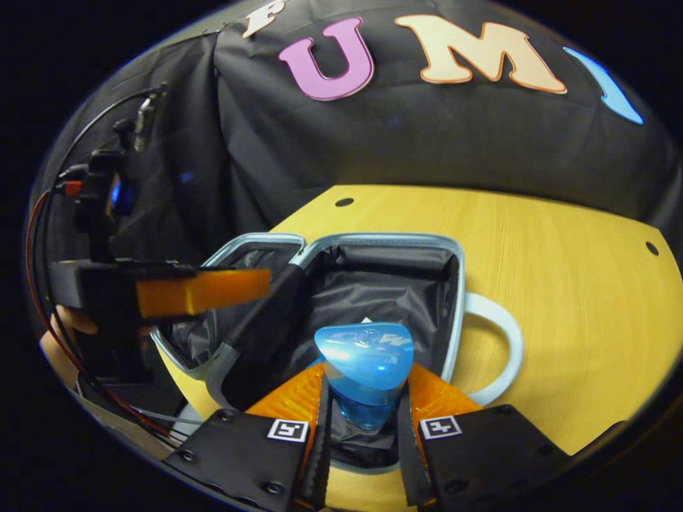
Euclidean distance the blue skin care bottle @ 363,366 to pixel 350,280 (inches) = 11
pixel 414,100 or pixel 385,366 in front = pixel 385,366
less depth (pixel 540,258 vs the blue skin care bottle @ 363,366) = blue skin care bottle @ 363,366
camera-to-pixel 350,280 distance (inches) = 14
pixel 554,264 ↔ pixel 227,210 distance (inches) = 41
closer to viewer pixel 554,264 vs pixel 227,210 = pixel 554,264
pixel 279,236 z-depth (inches) = 16
